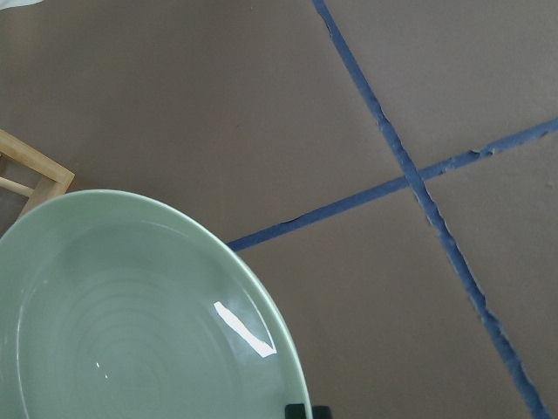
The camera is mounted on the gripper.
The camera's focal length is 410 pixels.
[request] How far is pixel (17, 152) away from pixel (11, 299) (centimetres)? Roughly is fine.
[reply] roughly 18 centimetres
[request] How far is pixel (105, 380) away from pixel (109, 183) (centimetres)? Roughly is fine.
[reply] roughly 21 centimetres
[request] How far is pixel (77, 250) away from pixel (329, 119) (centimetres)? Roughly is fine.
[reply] roughly 20 centimetres
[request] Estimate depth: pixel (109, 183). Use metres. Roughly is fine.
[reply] The camera is 0.37 metres from pixel (109, 183).
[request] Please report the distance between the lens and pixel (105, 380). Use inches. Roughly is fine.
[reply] The camera is 8 inches from pixel (105, 380).
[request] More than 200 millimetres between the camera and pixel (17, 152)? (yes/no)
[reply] Yes
